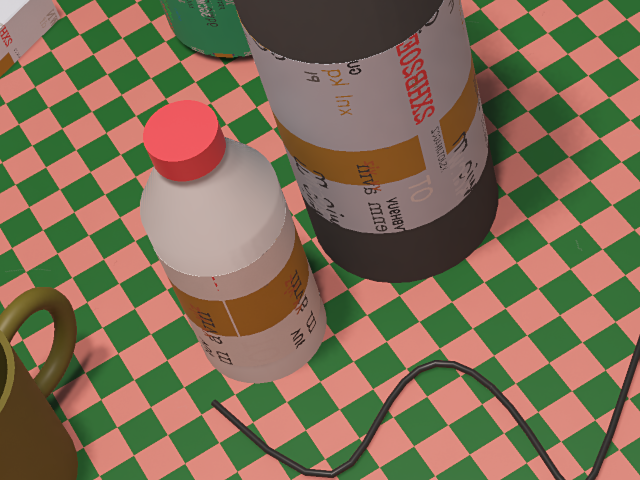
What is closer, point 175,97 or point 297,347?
point 297,347

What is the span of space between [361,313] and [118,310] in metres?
0.116

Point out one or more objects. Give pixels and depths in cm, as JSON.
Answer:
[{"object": "mug", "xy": [25, 402], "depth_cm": 73.2}]

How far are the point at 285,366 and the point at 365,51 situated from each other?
170 mm

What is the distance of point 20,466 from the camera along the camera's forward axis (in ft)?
2.427

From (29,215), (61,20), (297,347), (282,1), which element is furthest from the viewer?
(61,20)

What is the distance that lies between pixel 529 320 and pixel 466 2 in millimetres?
192

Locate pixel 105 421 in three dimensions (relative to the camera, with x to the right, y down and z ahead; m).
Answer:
(-0.096, 0.081, 0.801)

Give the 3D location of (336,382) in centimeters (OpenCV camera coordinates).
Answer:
(0.7, 6.3, 78.9)

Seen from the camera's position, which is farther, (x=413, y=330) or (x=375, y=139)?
(x=413, y=330)

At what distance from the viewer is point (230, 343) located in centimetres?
77.0

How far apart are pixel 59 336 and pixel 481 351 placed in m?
0.185

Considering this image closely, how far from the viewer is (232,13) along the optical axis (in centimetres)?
87.4

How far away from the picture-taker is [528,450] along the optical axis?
751 mm

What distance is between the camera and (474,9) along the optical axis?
0.896 metres

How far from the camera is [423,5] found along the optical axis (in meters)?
0.682

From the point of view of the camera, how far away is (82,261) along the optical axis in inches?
33.64

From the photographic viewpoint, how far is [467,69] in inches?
29.13
